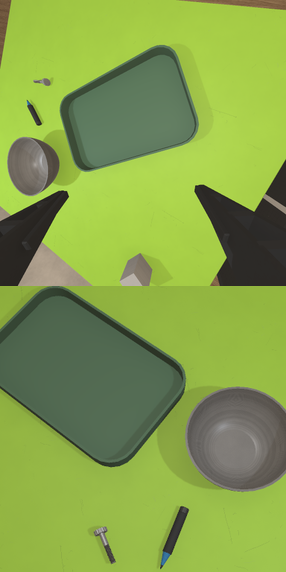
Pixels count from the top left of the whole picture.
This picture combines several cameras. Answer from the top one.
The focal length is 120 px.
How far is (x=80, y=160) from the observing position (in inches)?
12.41

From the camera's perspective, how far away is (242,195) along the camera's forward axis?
0.221m

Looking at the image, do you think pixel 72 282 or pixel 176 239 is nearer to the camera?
pixel 176 239

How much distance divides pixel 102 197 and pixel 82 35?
420mm

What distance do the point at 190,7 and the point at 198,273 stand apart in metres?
0.542

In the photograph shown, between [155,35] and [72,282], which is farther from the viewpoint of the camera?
[72,282]

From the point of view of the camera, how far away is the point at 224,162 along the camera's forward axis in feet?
0.743

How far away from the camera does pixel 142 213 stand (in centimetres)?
28.1

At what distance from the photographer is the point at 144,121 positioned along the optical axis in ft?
0.868

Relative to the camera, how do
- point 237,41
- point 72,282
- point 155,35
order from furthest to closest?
point 72,282
point 155,35
point 237,41

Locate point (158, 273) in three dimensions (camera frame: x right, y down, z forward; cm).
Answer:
(3.6, 30.5, 27.7)

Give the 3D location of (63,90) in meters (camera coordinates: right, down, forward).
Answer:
(-0.223, -0.147, 0.330)

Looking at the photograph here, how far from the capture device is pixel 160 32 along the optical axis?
0.248 metres

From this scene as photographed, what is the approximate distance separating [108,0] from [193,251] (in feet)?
1.958

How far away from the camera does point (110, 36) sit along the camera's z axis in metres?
0.281

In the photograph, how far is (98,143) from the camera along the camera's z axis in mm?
302

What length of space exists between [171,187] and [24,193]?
0.377 meters
